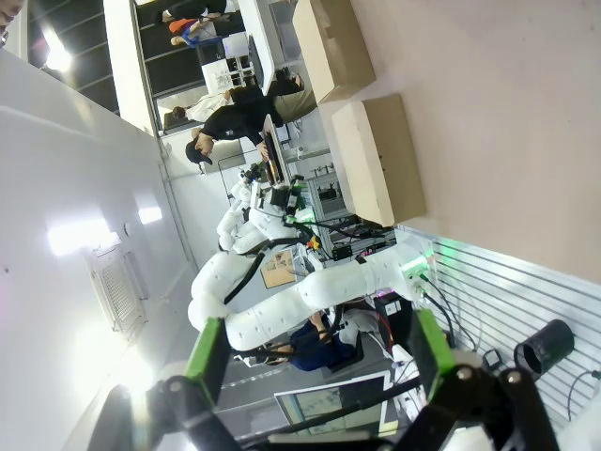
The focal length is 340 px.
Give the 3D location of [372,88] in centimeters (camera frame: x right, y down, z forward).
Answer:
(15.6, -31.4, 68.5)

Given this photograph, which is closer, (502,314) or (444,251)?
(502,314)

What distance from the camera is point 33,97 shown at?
198.2 centimetres

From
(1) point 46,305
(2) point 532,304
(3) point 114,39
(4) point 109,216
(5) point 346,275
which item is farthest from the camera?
(3) point 114,39

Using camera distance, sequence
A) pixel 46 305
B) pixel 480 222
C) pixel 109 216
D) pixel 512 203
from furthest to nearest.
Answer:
pixel 109 216 → pixel 46 305 → pixel 480 222 → pixel 512 203

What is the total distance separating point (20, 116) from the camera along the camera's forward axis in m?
1.765

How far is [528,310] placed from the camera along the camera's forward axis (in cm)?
57.3

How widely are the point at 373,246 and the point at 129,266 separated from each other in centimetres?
234.3

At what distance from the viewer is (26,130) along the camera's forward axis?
1.844 m

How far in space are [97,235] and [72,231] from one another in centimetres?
39.7

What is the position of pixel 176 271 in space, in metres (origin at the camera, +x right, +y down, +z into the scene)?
(-1.792, 0.553, 4.636)

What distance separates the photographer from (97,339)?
2.052 meters

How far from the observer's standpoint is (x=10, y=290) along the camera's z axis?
1.343 meters

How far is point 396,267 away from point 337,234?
5.257 feet

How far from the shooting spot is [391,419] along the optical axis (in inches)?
44.22

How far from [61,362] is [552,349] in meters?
2.229

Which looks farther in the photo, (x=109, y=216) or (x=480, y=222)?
(x=109, y=216)

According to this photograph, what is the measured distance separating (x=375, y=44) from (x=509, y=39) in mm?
355

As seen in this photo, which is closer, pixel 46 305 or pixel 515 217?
pixel 515 217

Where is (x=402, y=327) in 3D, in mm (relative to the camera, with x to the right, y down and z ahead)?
(710, 662, 2236)

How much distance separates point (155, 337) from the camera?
3069mm

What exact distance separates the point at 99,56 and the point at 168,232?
3.383 meters

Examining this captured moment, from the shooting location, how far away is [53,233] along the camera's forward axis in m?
1.963
